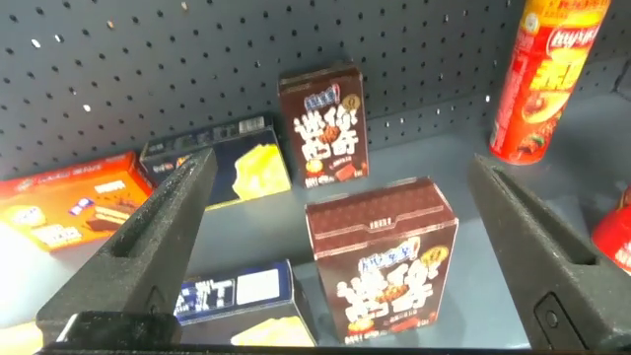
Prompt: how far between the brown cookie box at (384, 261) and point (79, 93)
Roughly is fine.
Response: approx 36 centimeters

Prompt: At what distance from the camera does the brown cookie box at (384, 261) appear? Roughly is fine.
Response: 21 centimeters.

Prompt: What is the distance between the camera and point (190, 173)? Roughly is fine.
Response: 10 centimeters or so.

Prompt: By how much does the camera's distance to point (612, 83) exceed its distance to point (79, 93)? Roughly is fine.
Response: by 15 centimeters

